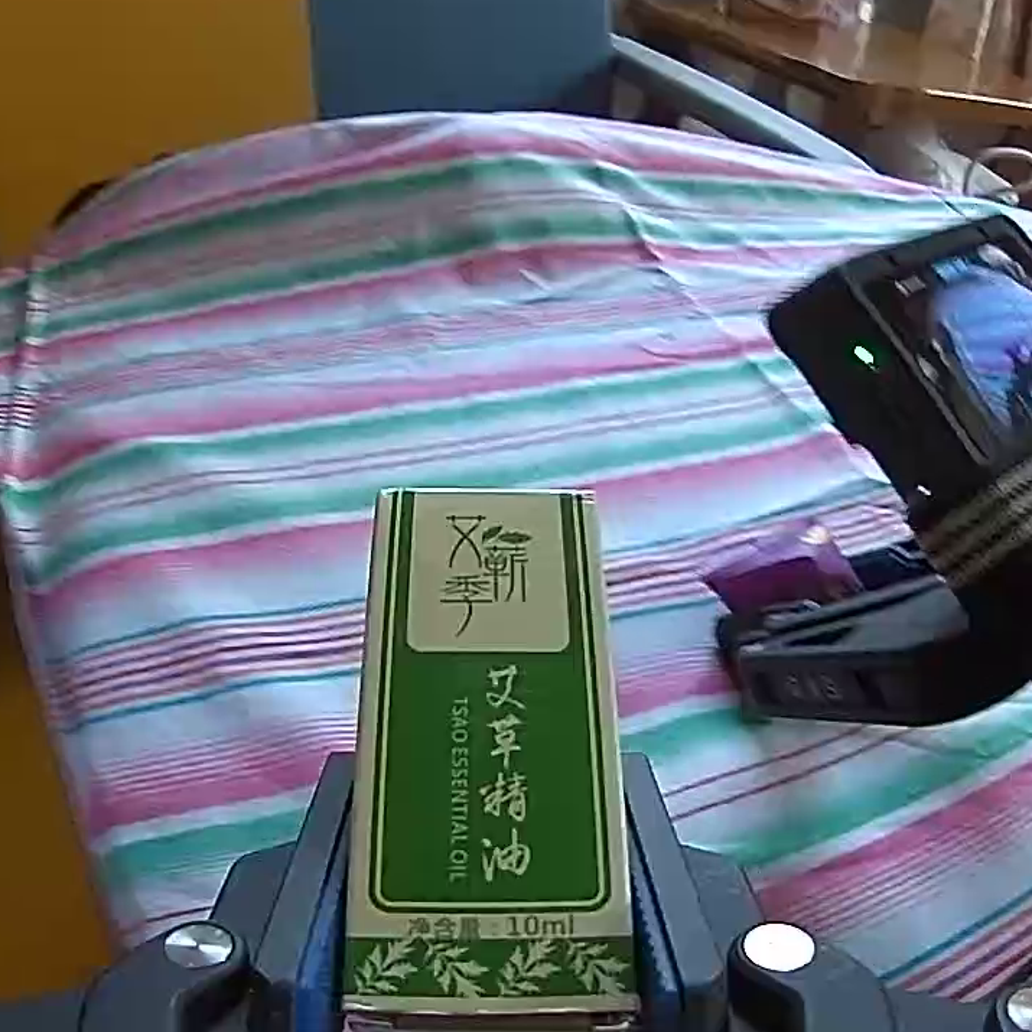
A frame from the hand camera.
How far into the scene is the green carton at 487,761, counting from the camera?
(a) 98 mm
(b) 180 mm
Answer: (a) 98 mm
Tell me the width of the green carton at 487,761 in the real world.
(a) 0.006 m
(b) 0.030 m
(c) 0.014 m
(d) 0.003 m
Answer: (b) 0.030 m
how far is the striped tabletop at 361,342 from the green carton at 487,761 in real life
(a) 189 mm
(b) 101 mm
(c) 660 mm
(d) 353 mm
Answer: (d) 353 mm
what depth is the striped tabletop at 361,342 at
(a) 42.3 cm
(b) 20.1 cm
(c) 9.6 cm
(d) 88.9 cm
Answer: (a) 42.3 cm
